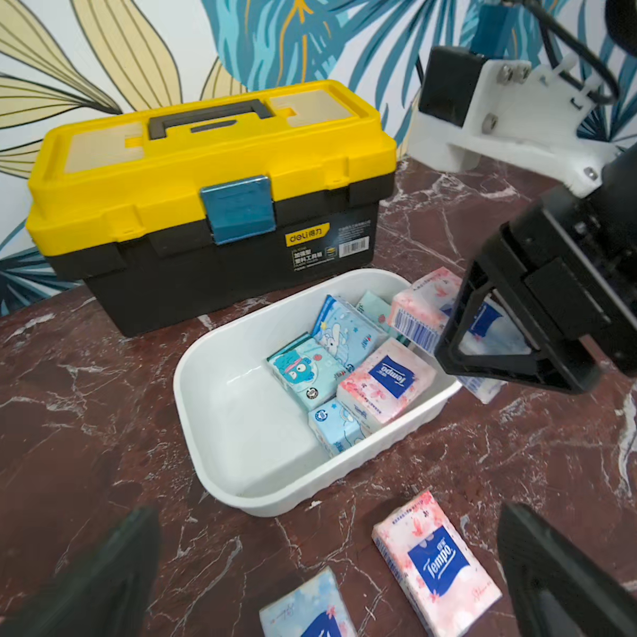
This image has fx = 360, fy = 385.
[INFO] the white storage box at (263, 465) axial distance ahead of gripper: 16.6 cm.
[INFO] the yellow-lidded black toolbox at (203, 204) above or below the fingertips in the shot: Above.
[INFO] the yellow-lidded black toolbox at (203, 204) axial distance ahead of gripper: 28.4 cm.
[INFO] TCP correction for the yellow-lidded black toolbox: Left 11.8 cm / up 2.4 cm.
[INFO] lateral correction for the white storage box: Left.
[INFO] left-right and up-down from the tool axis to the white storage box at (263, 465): Left 5.8 cm / down 16.7 cm.
